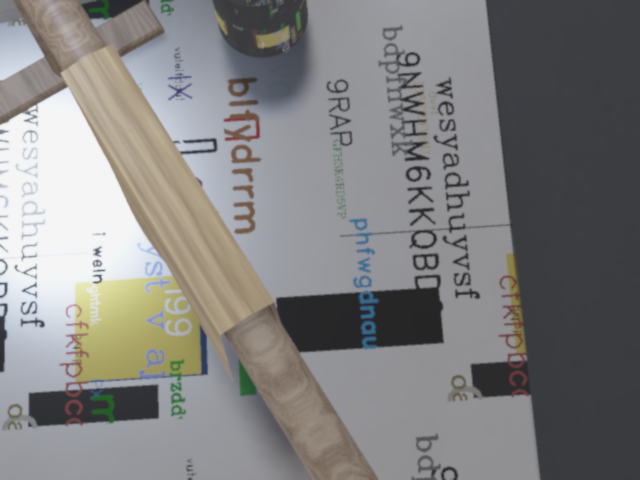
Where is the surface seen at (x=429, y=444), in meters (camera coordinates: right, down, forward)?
(0.080, 0.150, 0.929)

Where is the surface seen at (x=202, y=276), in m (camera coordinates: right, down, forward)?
(-0.060, 0.019, 0.649)

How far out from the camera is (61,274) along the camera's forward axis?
0.975 m

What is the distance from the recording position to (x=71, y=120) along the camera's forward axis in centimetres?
101.2

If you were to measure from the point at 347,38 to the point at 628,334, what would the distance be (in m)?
0.789

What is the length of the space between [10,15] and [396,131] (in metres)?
0.328

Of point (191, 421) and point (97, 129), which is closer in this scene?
point (97, 129)

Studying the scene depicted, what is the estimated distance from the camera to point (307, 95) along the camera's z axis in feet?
3.321

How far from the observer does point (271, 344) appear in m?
0.639

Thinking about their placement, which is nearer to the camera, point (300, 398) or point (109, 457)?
point (300, 398)

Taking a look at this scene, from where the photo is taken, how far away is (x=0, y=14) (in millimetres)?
1026

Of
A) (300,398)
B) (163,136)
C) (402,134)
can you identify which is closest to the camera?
(300,398)

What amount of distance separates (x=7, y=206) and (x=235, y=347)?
408 mm

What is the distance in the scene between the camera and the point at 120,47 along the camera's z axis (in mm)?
1016

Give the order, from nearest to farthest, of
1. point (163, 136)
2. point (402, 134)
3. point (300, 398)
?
point (300, 398)
point (163, 136)
point (402, 134)

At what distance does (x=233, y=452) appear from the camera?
3.057ft

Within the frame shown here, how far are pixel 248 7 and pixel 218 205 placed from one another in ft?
0.513

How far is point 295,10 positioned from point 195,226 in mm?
359

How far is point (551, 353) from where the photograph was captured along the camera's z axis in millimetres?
1650

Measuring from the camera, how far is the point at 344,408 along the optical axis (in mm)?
939

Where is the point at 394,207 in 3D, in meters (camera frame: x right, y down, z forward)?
(0.058, -0.025, 0.983)

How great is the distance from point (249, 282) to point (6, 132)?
0.435m

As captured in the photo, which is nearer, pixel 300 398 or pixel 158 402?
pixel 300 398
